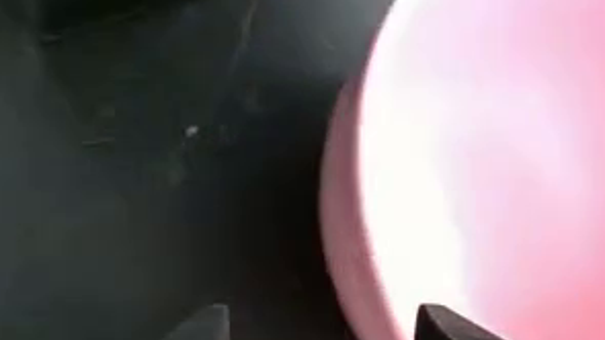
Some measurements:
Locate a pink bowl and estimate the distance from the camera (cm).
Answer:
<585, 173>, 21.8 centimeters
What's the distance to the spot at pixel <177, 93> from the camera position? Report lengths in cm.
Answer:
approx. 20.7 centimeters
